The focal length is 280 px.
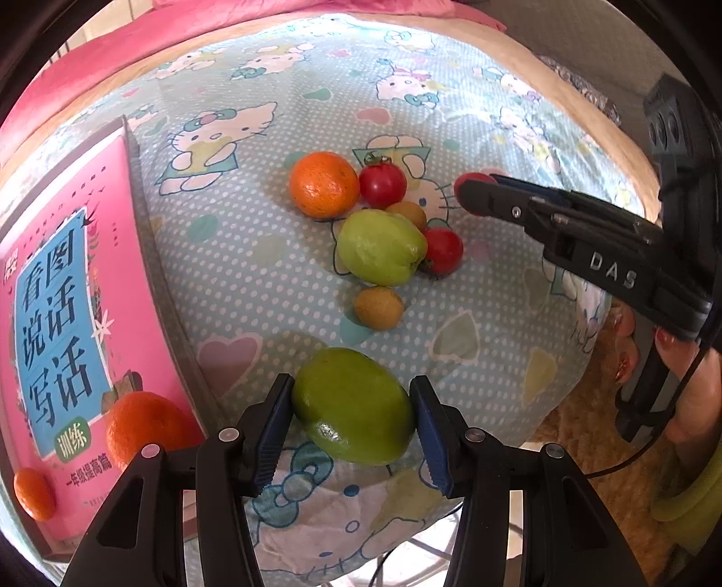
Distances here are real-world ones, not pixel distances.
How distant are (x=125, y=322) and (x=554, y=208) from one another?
216mm

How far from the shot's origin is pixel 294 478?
0.11 metres

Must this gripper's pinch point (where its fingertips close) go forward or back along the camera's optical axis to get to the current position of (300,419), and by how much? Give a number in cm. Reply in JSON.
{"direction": "back", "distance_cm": 3.2}

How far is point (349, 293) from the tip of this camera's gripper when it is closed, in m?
0.05

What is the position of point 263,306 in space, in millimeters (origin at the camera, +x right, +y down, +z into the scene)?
(-47, -1, 136)

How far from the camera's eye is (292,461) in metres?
0.11

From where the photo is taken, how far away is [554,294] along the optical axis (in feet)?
0.50

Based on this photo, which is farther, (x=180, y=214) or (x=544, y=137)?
(x=544, y=137)

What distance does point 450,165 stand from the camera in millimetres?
187

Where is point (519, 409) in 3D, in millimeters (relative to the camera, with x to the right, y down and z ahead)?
(92, 57, 130)

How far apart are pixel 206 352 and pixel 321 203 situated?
0.10 metres

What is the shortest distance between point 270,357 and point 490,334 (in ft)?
0.38

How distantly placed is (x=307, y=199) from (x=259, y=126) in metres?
0.11

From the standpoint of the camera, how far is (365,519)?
0.11 m

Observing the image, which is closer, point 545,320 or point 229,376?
point 229,376

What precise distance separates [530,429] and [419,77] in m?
0.37

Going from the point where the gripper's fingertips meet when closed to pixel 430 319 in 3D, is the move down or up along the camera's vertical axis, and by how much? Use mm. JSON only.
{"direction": "up", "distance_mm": 29}

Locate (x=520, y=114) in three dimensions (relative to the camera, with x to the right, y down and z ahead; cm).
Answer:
(22.0, -26.0, 25.5)

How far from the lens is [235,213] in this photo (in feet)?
0.49

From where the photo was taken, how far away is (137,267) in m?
0.12

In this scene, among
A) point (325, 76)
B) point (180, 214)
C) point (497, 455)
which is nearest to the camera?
point (497, 455)

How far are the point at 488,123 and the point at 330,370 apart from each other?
291 millimetres

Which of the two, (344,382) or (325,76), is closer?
(344,382)

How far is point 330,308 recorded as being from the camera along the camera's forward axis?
0.467 feet

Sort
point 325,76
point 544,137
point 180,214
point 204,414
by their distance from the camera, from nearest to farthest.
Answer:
point 204,414
point 180,214
point 325,76
point 544,137

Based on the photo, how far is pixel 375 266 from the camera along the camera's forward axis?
12.8 cm

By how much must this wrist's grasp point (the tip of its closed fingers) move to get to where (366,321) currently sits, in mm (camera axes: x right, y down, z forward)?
(5, -29, 7)
